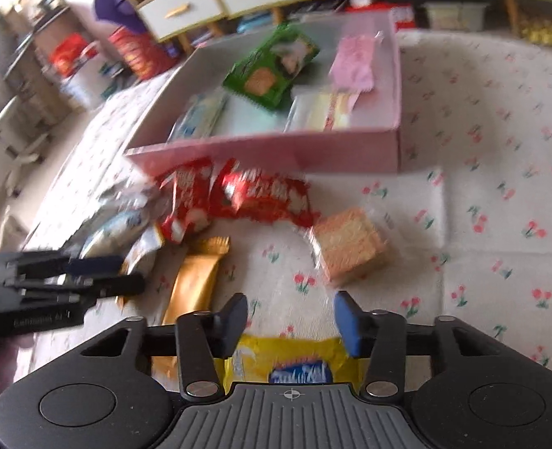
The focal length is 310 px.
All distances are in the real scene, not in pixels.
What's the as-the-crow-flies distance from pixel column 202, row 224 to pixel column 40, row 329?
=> 144 millimetres
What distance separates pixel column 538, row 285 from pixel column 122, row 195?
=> 326 millimetres
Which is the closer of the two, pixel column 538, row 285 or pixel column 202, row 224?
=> Pixel column 538, row 285
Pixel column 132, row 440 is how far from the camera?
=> 39 millimetres
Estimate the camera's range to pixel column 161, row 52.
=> 1290 millimetres
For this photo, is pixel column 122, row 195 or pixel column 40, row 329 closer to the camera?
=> Pixel column 40, row 329
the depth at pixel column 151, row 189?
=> 256 millimetres
